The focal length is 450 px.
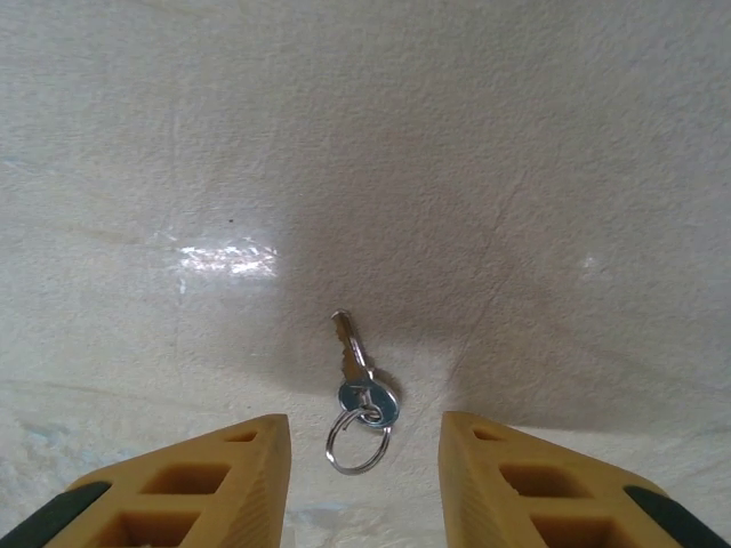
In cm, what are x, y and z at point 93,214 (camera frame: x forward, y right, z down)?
(9.0, -5.4, -1.2)

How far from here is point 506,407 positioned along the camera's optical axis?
0.095 m

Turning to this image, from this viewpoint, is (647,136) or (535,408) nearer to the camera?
(647,136)

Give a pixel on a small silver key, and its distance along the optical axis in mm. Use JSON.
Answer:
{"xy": [363, 388], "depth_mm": 98}

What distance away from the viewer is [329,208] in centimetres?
8.0

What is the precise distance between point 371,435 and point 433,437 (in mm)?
15

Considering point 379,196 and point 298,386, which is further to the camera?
point 298,386

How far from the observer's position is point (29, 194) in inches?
3.56

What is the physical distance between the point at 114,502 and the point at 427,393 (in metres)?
0.061

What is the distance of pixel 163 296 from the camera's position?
9.7 centimetres

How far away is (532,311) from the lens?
0.271ft

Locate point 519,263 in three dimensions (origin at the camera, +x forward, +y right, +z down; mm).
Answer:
(78, 27, -1)

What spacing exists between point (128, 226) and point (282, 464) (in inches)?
2.23

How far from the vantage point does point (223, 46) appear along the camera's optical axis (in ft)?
0.228

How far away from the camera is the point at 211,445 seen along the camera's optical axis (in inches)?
2.99

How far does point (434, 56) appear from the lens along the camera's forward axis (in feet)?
0.213

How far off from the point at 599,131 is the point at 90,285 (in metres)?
0.104
